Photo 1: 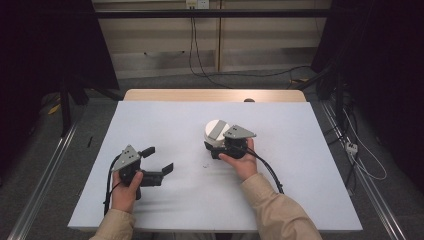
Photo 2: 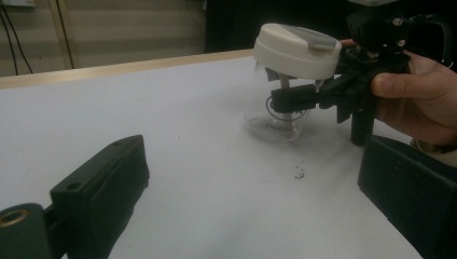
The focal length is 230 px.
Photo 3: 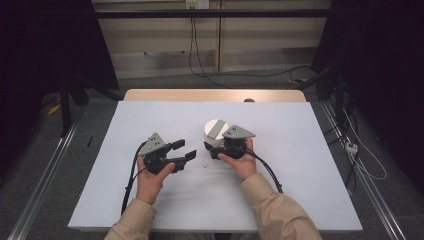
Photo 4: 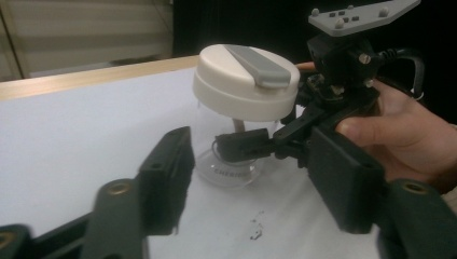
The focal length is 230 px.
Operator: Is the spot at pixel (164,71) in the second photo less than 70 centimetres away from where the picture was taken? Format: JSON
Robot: {"estimate": true}
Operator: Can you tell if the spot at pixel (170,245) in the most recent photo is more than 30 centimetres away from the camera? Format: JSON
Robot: {"estimate": false}
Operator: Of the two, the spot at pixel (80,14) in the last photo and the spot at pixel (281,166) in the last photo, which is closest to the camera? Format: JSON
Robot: {"estimate": "spot at pixel (281,166) in the last photo"}
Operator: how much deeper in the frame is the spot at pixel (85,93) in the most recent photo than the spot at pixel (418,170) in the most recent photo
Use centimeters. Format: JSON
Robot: {"estimate_cm": 13.1}
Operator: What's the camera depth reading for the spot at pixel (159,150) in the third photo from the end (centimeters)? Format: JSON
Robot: {"estimate_cm": 23.2}
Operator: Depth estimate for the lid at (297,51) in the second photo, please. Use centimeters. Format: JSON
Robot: {"estimate_cm": 20.2}
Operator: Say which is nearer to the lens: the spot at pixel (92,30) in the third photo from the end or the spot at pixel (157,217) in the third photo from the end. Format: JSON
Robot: {"estimate": "spot at pixel (157,217) in the third photo from the end"}
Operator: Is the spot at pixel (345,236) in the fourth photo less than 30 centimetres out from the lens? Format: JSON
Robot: {"estimate": true}
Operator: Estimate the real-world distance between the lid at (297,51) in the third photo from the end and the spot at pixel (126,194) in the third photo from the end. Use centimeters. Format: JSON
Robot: {"estimate_cm": 17.9}
